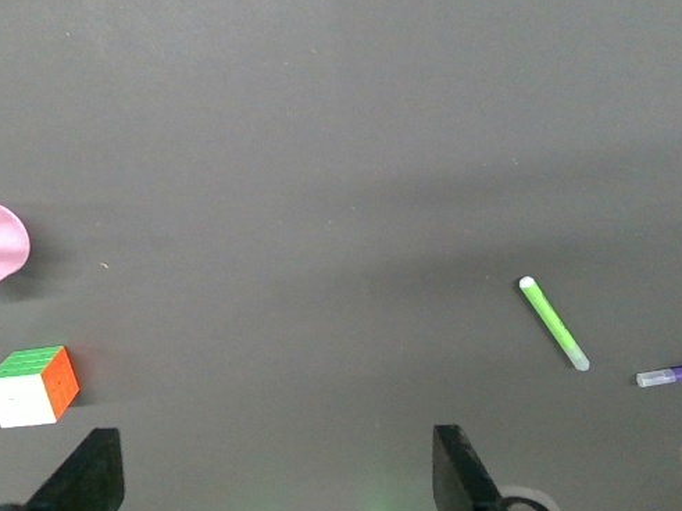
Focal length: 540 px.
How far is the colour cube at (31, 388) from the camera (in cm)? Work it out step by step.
Real span ≈ 8.5 cm
Edges: (24, 349), (39, 426)
Span in the image = sqrt((39 - 24)^2 + (426 - 349)^2) = 78 px
Depth = focal length * real span / span in the image = 540 * 8.5 / 78 = 58.8 cm
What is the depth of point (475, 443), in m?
0.64
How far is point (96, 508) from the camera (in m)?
0.14
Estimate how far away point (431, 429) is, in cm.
63.1
